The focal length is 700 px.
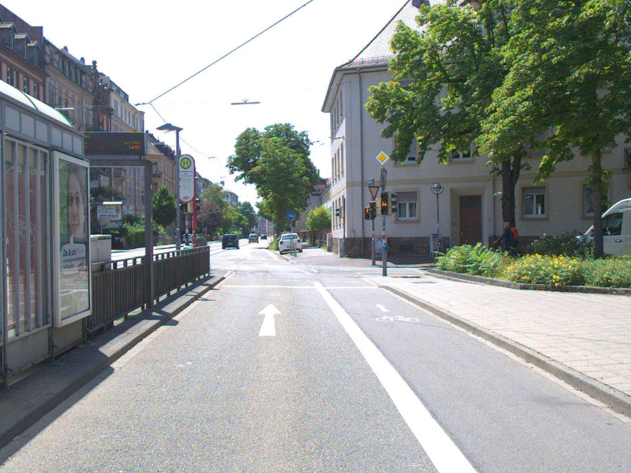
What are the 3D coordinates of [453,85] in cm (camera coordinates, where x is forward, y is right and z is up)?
(3367, 662, 691)

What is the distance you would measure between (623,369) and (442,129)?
23869 millimetres

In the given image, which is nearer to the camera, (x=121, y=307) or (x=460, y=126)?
(x=121, y=307)

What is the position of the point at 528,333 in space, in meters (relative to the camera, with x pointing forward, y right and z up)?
(10.21, 3.09, -1.35)

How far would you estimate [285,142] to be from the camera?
79750 mm

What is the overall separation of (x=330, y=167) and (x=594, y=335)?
140 feet

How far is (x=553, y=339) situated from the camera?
9.62m

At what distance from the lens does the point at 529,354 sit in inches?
344

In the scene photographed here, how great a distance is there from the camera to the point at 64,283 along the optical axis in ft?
25.5

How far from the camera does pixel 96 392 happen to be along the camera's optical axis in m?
6.84

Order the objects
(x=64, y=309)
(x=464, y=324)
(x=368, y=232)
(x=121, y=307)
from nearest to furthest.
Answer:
(x=64, y=309) → (x=121, y=307) → (x=464, y=324) → (x=368, y=232)

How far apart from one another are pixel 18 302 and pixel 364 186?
33862mm

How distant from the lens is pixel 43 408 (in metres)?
5.93

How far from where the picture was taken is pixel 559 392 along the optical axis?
22.8ft

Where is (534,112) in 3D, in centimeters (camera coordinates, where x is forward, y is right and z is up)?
(2016, 628, 338)

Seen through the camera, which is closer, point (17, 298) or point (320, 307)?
point (17, 298)

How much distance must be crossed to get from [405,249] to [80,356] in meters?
32.0

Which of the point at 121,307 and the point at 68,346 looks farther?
the point at 121,307

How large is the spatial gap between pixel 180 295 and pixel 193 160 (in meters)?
5.66

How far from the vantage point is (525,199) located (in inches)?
1588

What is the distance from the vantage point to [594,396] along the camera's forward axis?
22.7ft

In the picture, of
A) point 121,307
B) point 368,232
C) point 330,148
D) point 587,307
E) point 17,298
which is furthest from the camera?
point 330,148

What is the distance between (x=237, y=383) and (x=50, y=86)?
67.3 metres
